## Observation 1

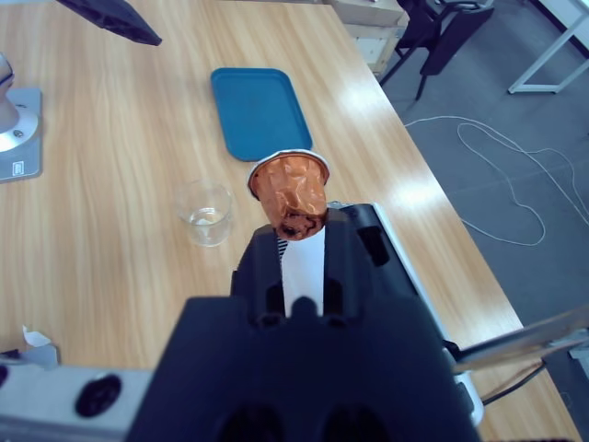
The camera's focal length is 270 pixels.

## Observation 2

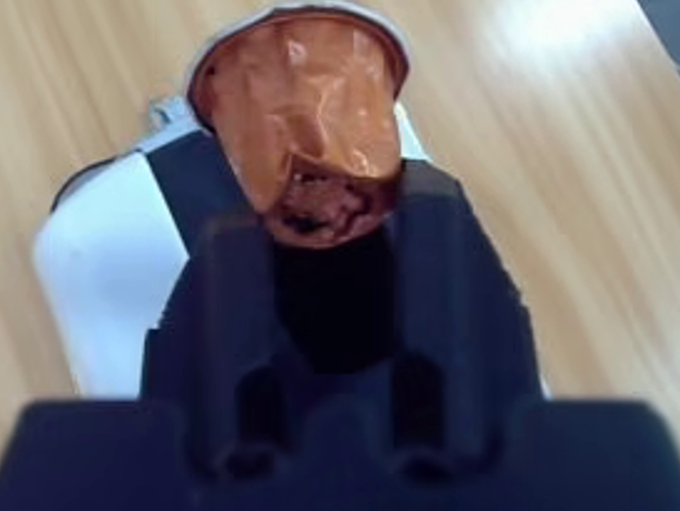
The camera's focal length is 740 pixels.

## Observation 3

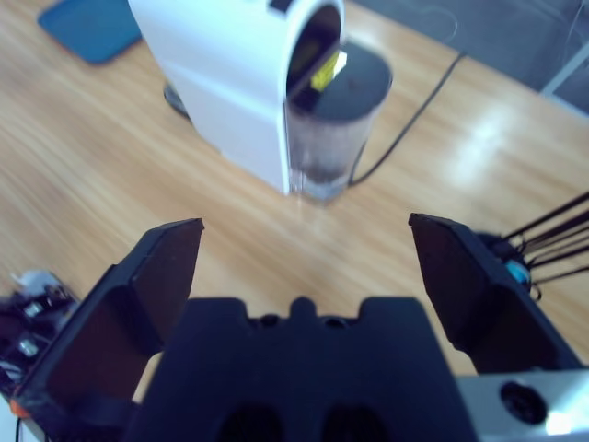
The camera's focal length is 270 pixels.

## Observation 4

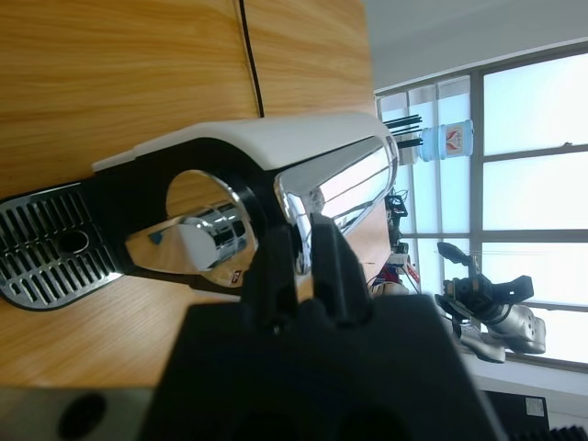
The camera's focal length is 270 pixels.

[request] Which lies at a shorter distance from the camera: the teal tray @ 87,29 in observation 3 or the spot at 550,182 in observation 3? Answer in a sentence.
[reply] The spot at 550,182 in observation 3 is closer to the camera.
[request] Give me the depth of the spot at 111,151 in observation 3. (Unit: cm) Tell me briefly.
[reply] 42.0 centimetres from the camera.
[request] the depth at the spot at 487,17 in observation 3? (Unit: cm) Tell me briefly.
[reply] Looks like 171.2 centimetres.
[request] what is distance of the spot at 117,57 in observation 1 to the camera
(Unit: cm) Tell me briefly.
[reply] About 53.7 centimetres.
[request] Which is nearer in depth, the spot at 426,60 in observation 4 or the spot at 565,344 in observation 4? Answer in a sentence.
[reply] I'd say the spot at 426,60 in observation 4.
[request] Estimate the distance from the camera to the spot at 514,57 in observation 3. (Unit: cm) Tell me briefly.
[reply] About 159.1 centimetres.
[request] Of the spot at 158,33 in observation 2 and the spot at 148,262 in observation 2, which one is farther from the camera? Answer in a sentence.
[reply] The more distant is the spot at 158,33 in observation 2.
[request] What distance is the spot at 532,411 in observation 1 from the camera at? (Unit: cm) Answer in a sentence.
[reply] The camera is 43.2 centimetres from the spot at 532,411 in observation 1.
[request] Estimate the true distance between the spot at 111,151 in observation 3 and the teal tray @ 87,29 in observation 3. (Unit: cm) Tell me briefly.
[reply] Just about 31.2 centimetres.
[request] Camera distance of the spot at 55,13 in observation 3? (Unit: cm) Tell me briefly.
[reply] 52.9 centimetres, roughly.
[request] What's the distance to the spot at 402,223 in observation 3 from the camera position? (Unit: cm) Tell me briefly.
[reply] Depth: 38.6 centimetres.
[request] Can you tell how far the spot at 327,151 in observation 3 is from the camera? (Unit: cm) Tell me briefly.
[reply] Depth: 27.6 centimetres.
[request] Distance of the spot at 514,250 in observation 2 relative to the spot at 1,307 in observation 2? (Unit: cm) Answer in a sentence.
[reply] That's roughly 27.0 centimetres.
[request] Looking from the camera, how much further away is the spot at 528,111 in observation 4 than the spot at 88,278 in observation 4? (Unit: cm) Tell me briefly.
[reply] Roughly 185.1 centimetres farther from the camera.
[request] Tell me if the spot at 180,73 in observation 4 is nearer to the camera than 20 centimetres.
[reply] nope
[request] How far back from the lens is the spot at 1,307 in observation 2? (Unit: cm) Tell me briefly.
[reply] Estimated at 33.7 centimetres.
